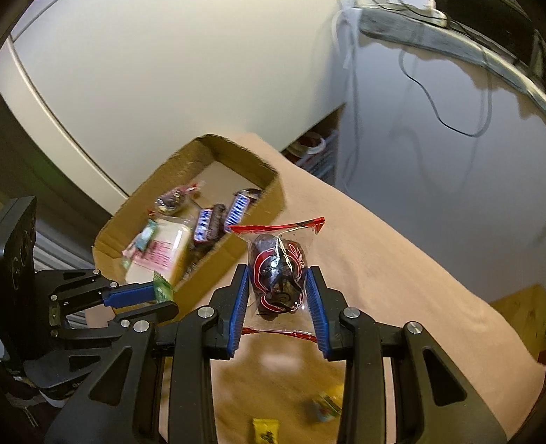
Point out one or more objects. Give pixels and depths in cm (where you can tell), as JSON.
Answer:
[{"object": "box", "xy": [271, 202], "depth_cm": 24.0}, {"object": "yellow packet", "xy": [266, 430]}, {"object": "dark plum", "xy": [279, 272], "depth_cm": 10.1}]

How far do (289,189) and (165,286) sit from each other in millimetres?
205

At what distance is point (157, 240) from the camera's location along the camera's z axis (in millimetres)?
242

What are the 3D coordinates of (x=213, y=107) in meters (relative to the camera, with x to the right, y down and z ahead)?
(-0.101, -0.194, 0.317)

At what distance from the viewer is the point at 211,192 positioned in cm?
31.2

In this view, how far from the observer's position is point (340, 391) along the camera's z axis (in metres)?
0.156

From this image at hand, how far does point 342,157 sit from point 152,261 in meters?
0.777

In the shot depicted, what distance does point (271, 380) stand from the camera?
0.185m

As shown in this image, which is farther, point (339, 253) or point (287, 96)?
point (287, 96)

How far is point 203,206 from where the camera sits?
0.301 meters

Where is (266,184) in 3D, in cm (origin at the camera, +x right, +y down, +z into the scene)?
(-0.9, -4.9, 27.9)

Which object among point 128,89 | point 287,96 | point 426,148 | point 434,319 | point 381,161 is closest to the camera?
point 434,319

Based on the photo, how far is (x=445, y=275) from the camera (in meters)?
0.196

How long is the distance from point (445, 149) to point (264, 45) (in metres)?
0.514

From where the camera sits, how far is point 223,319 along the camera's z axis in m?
0.077

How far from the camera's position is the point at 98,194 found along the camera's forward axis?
24.2 cm

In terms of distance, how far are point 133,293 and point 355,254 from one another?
0.756 ft
